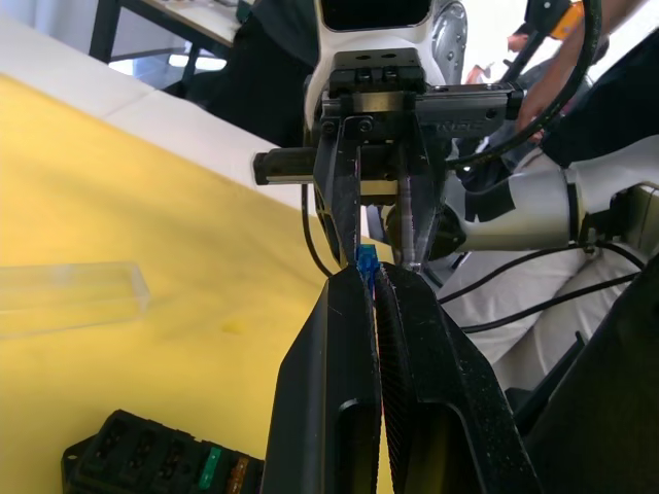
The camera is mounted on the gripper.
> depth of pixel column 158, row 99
roughly 60.1cm
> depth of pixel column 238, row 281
roughly 35.4cm
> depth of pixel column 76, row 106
roughly 46.7cm
